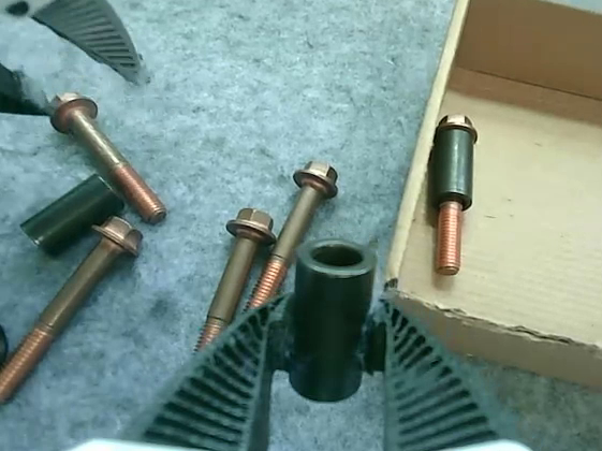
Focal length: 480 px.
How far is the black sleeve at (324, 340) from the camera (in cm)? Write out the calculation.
Actual span ≈ 3.9 cm
Edges: (316, 401), (338, 239)
Span in pixels = sqrt((338 - 316)^2 + (401 - 239)^2) = 163 px
Distance = focal length * actual span / span in pixels = 480 * 3.9 / 163 = 11.5 cm
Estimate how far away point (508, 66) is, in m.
0.252
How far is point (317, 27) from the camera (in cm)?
27.3
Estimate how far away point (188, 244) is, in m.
0.204
